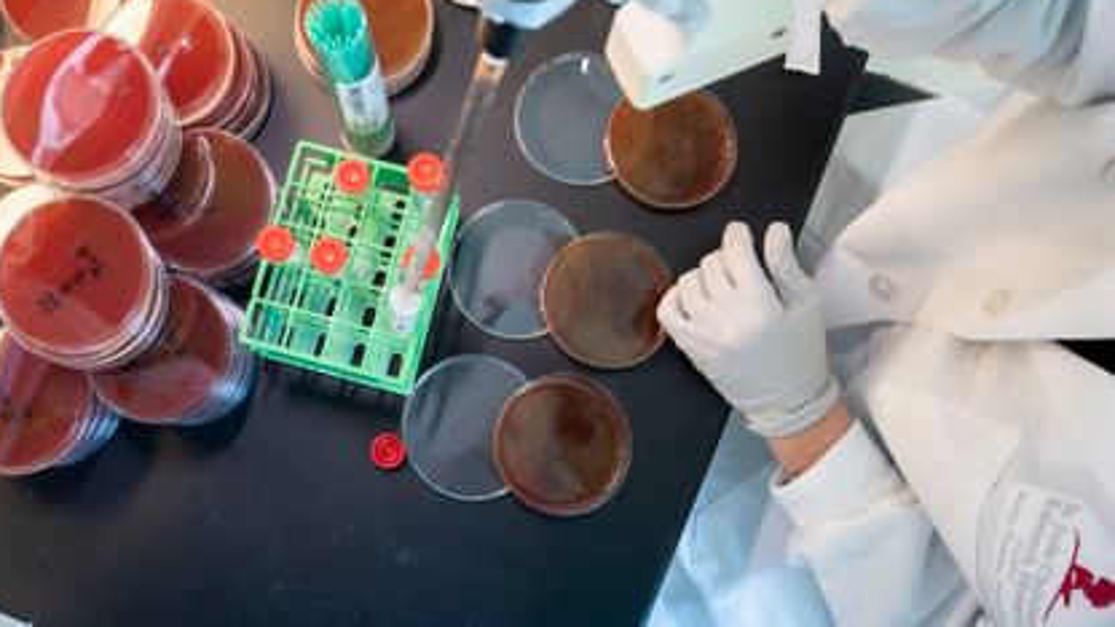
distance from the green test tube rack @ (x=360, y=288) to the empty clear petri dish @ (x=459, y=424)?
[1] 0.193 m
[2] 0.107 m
[2]
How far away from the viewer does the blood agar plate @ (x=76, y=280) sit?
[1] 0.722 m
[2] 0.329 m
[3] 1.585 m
[1]
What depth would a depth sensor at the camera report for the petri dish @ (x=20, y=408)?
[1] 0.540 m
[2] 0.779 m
[2]
